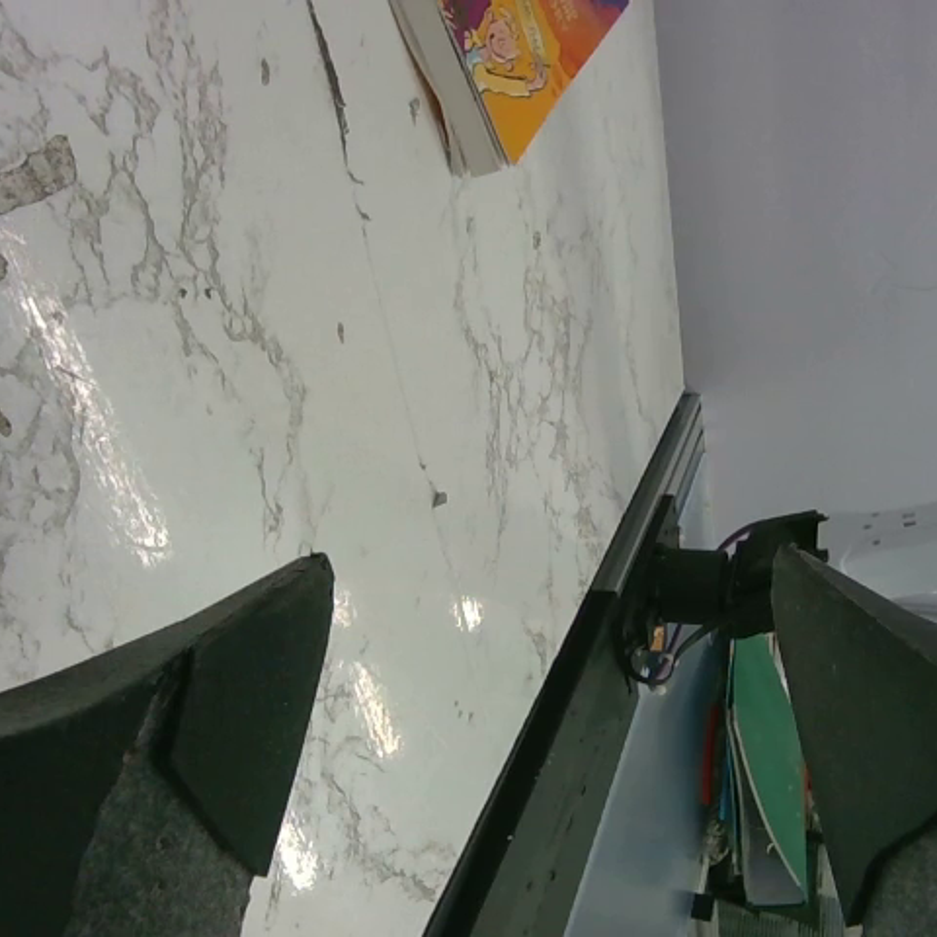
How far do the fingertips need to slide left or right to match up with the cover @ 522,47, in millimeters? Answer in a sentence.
With respect to the gripper tips, the lateral displacement of the cover @ 522,47 is 13 millimeters to the left.

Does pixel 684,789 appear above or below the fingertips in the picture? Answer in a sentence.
Pixel 684,789 appears below the fingertips in the picture.

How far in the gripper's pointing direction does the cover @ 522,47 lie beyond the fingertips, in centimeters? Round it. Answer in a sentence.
The gripper's remaining advance to be level with the cover @ 522,47 is 27 centimeters.

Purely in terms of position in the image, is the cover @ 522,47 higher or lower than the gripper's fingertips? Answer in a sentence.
In the image, the cover @ 522,47 appears higher than the gripper's fingertips.

